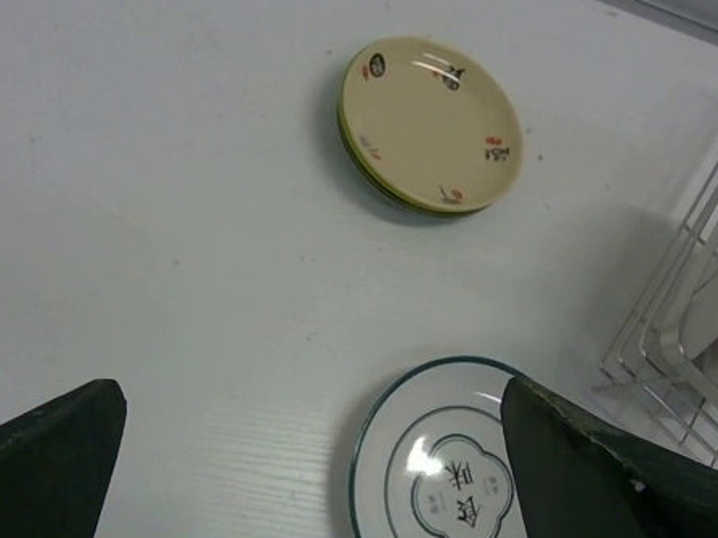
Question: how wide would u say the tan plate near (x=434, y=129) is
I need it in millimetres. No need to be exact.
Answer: 148

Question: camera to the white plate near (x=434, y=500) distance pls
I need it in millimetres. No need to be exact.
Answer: 411

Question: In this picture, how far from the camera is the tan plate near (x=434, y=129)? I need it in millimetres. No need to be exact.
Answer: 476

